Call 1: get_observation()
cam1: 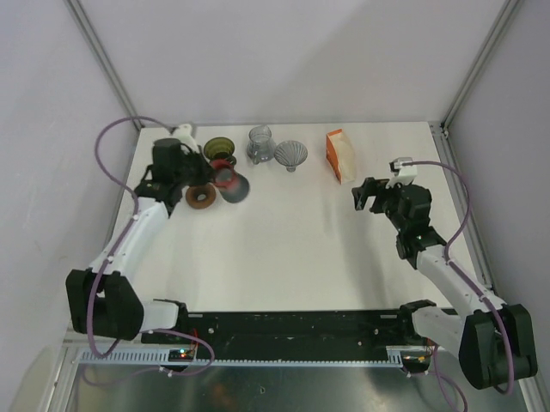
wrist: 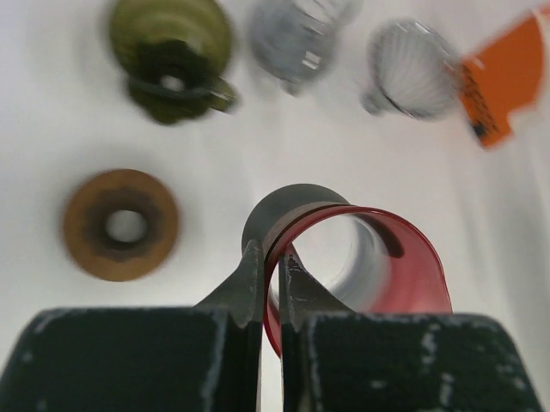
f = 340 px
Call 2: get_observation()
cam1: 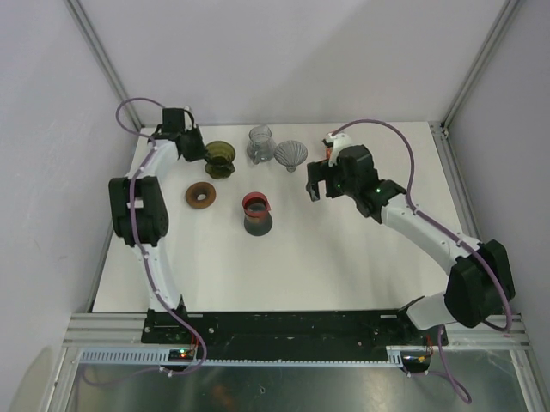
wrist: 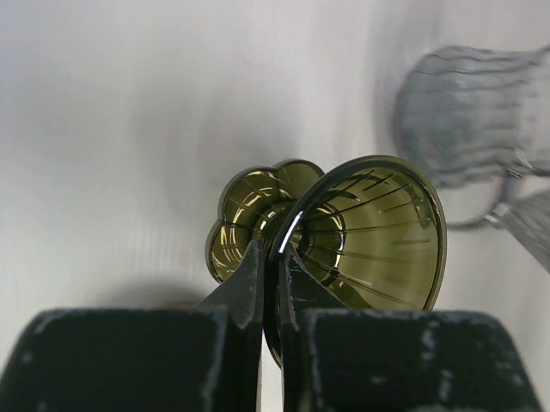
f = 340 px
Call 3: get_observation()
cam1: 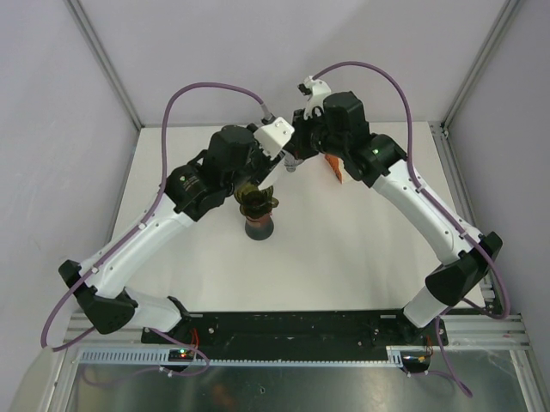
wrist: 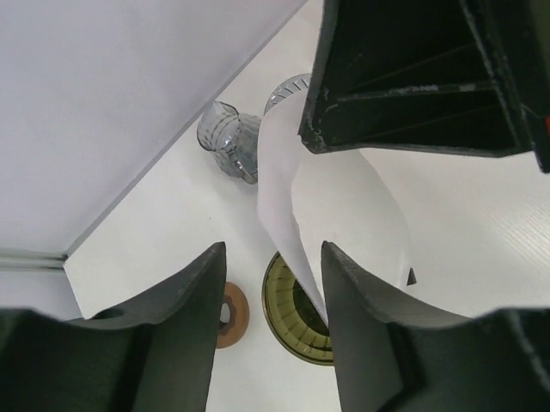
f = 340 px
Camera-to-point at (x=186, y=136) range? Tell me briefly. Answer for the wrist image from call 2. From the lens, the point at (x=186, y=136) is about 0.211m away.
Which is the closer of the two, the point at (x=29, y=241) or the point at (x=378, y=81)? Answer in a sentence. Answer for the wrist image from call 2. The point at (x=29, y=241) and the point at (x=378, y=81) differ in depth, and the closer of them is the point at (x=29, y=241).
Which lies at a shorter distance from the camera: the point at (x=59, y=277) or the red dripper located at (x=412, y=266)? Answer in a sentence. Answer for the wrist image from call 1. Depth-wise, of the point at (x=59, y=277) and the red dripper located at (x=412, y=266), the nearer is the red dripper located at (x=412, y=266).
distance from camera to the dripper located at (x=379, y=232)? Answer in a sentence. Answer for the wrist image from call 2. Relative to the camera, the dripper located at (x=379, y=232) sits at a depth of 0.186m.
